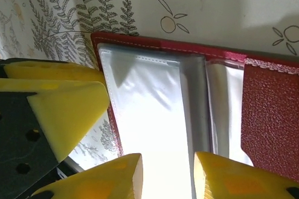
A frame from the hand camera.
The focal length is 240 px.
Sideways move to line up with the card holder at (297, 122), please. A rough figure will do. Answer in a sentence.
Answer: Measured sideways from the fingers, the position of the card holder at (297, 122) is 4 centimetres to the right.
